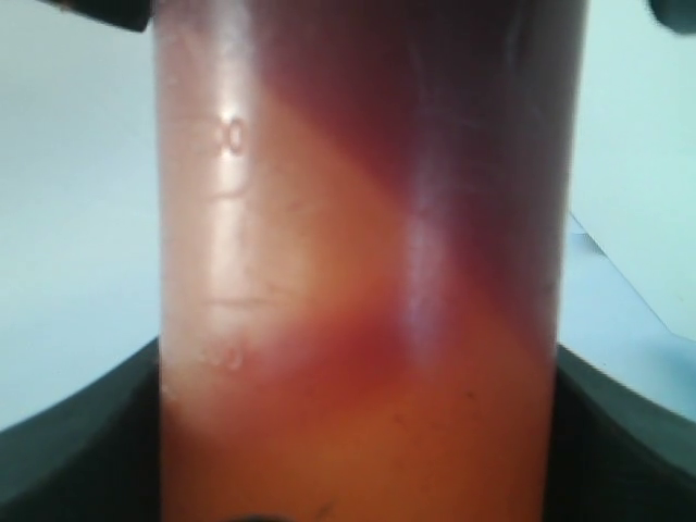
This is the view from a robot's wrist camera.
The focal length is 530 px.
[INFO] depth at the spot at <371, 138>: 7.2 centimeters.
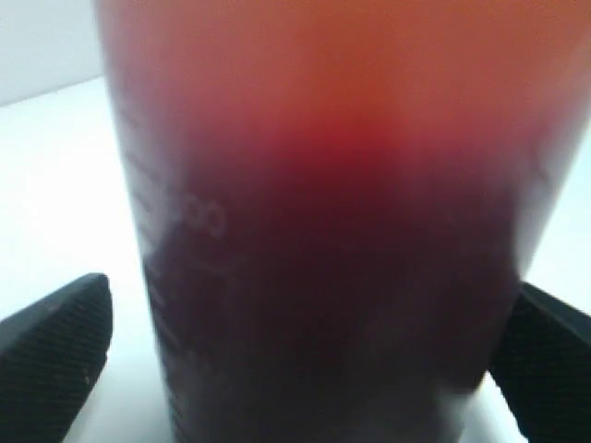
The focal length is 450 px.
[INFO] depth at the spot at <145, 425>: 11.6 centimeters.
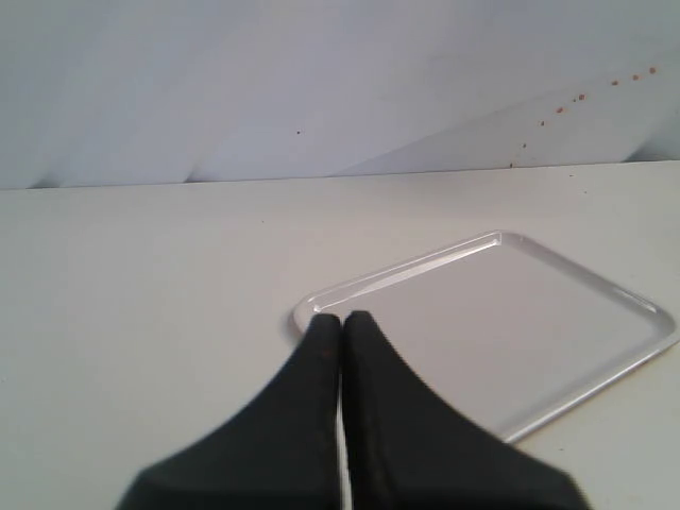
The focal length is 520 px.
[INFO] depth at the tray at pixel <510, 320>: 44.0 centimeters.
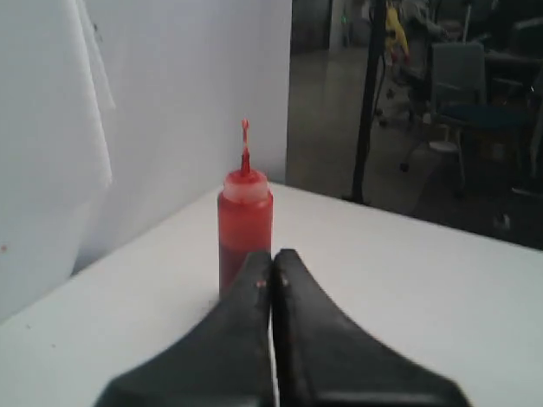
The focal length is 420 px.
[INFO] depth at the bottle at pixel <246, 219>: 50.5 centimeters.
